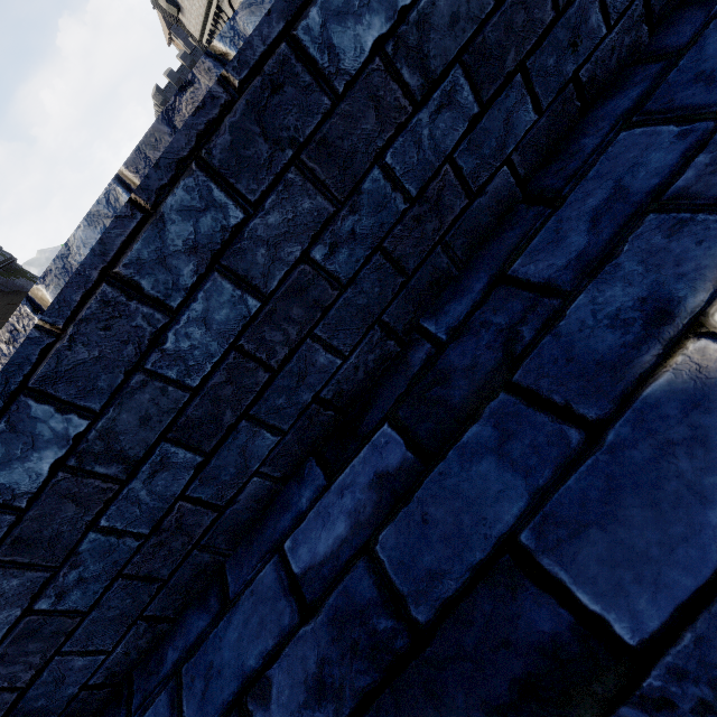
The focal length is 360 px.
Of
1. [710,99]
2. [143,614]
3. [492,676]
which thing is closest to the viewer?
[492,676]

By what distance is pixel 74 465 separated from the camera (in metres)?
1.08

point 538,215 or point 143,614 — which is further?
point 143,614

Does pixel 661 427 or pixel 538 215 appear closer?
pixel 661 427

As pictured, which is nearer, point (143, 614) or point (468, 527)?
point (468, 527)

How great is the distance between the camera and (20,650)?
1249 mm

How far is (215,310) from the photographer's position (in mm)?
1074

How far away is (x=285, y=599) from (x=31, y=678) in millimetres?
1035

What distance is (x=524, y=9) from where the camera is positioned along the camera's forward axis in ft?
3.65

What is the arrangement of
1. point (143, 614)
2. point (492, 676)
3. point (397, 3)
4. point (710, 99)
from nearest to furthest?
1. point (492, 676)
2. point (397, 3)
3. point (710, 99)
4. point (143, 614)

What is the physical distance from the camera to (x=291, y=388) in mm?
1299

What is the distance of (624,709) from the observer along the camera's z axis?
2.01ft

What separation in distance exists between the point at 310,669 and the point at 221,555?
63cm

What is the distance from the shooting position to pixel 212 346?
1112 mm

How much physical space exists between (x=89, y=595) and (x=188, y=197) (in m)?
1.41

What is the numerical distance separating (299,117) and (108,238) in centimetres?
59

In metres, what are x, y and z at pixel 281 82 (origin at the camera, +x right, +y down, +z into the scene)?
(-0.20, -0.71, 0.92)

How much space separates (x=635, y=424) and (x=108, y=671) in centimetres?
210

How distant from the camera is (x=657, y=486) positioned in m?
0.72

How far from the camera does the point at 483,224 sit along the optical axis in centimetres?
138

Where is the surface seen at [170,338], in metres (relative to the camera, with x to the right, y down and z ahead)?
(-0.55, -0.06, 1.05)

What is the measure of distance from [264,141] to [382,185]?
38cm

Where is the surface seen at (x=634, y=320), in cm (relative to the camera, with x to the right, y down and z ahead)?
(69, -9, 90)
